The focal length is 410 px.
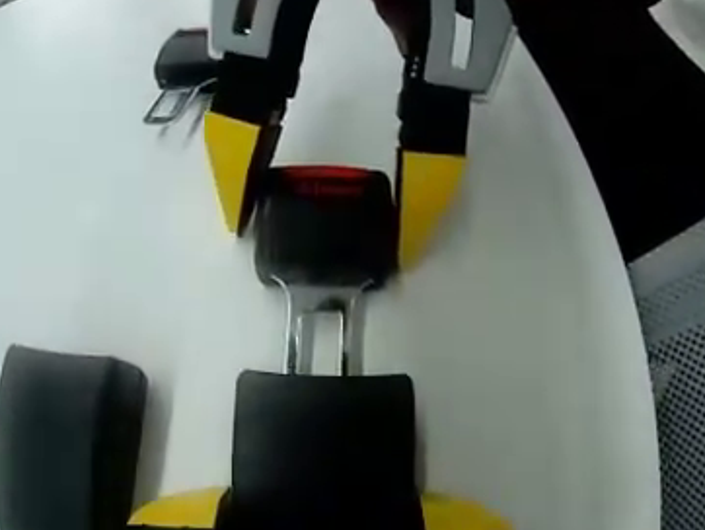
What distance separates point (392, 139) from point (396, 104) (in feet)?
0.100

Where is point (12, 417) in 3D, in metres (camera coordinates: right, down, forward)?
(-0.109, 0.048, 0.093)

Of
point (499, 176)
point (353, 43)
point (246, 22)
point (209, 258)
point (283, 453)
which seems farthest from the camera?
point (353, 43)

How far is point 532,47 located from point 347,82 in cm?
16.7

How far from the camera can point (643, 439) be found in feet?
0.434

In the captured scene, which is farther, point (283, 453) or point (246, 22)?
point (246, 22)

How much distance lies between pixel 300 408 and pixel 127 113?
0.620ft

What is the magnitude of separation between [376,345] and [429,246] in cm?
4.9

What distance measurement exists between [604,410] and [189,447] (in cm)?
15.8

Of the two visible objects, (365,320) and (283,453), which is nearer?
(283,453)

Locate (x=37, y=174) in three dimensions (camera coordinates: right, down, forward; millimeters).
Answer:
(-167, -53, 172)

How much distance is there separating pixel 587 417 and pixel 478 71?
0.436 feet

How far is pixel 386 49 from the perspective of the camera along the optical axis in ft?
0.802

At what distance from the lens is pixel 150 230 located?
0.521ft

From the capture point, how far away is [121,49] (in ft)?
0.773

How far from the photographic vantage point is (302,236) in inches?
5.63

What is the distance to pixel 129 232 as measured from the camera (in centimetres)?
15.7

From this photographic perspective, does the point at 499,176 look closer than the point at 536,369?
No

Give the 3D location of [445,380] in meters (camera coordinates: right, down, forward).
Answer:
(0.033, 0.040, 0.139)

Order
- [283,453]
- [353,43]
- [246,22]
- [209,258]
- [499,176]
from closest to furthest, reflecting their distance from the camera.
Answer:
[283,453] < [246,22] < [209,258] < [499,176] < [353,43]

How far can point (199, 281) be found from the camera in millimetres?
149

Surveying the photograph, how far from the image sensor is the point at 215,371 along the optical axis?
13.3cm

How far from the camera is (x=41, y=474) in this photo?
8.7 centimetres
